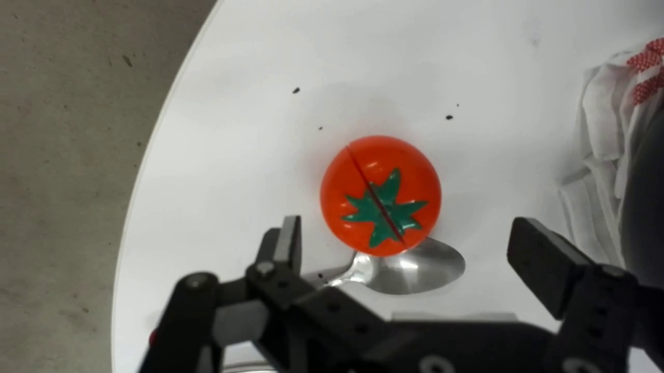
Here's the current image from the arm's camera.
**Work out how far pixel (360, 209) is from the tomato at (381, 196). Use a full sentence.**
Measured in 3D, the distance from pixel (360, 209) to the tomato at (381, 196) is 1.1 centimeters.

**Please determine how far apart pixel (529, 103) and pixel (191, 197) are. Use a full sentence.**
From pixel (529, 103) to pixel (191, 197) it is 19.0 centimeters.

**Can you tell if the tomato at (381, 196) is more than 9 centimeters away from the camera?**
Yes

